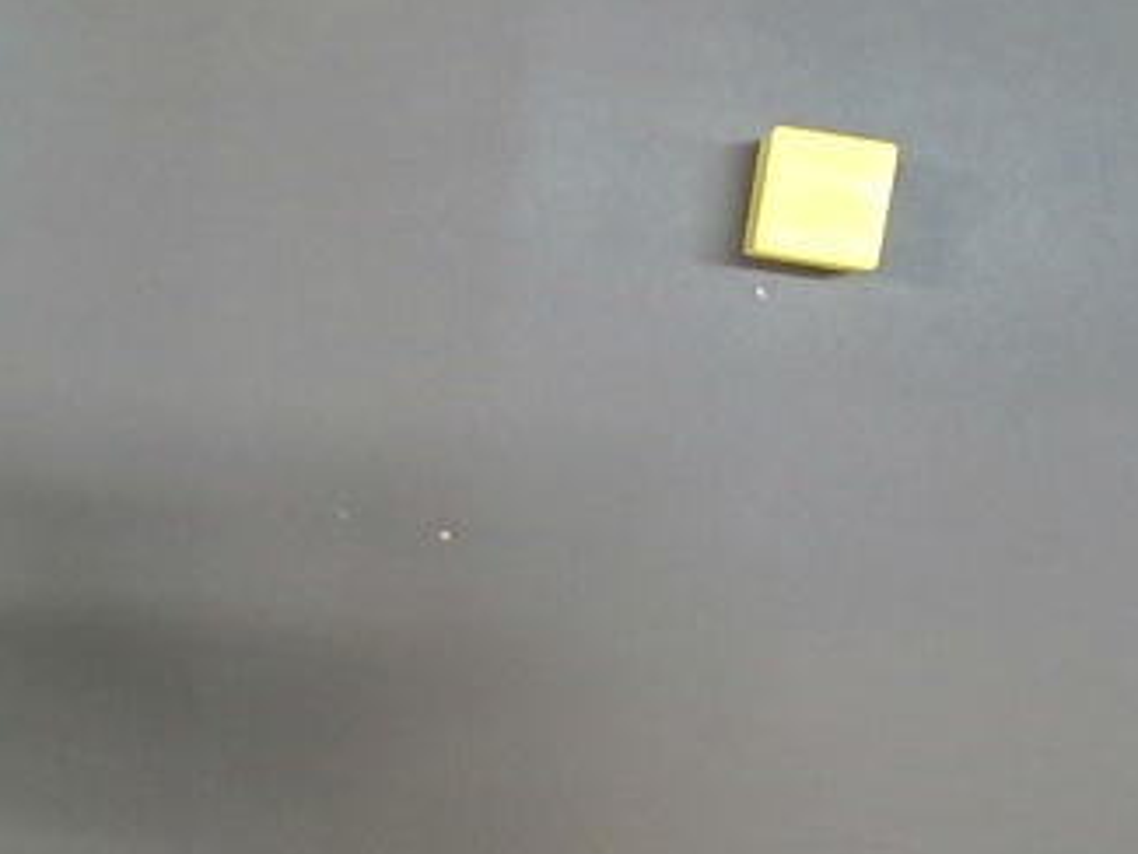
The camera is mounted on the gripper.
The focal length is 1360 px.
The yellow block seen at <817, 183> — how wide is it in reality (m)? 0.052
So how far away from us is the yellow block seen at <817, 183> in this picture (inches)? 20.8
